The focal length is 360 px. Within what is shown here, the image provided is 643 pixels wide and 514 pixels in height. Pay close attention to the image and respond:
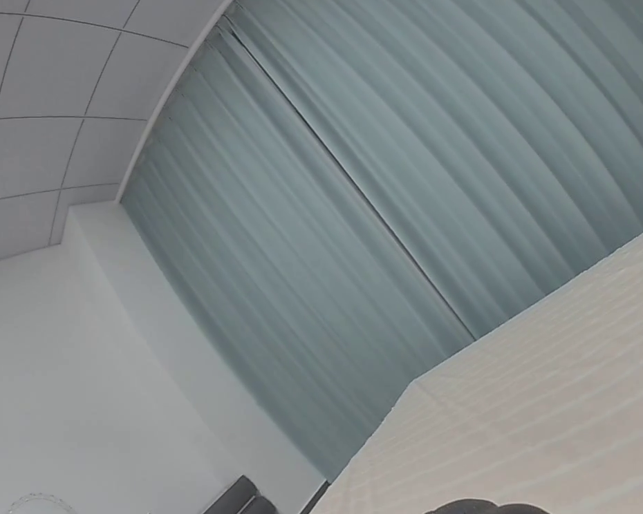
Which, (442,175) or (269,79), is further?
(269,79)

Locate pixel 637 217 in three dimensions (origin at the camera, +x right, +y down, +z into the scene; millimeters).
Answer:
(1333, -260, 1193)

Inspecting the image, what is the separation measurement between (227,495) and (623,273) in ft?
8.080

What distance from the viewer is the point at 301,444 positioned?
97.48 inches

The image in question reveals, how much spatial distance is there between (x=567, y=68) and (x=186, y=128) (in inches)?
91.07

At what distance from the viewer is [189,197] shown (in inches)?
103.09

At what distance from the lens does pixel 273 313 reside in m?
2.354

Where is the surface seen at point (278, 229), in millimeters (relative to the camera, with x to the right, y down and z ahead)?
(-256, -166, 2224)

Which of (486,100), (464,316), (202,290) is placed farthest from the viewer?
(202,290)

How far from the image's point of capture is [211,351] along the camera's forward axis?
269.2cm

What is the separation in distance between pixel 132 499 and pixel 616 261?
112.73 inches

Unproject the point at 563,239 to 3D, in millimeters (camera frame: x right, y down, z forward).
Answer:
(1061, -129, 1388)

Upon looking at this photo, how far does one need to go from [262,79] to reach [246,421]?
220.8 centimetres

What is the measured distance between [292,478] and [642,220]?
8.861ft

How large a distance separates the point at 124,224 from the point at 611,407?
3.355 m

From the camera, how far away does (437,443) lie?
708 millimetres

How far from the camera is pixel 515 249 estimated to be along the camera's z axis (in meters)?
1.512

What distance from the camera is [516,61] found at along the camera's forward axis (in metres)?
1.424

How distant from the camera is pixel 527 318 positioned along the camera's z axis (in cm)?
111.1

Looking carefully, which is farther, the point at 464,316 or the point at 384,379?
the point at 384,379

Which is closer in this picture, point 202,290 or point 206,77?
point 206,77

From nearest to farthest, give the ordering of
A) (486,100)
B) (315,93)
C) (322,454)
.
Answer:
(486,100)
(315,93)
(322,454)

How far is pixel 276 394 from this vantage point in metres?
2.490
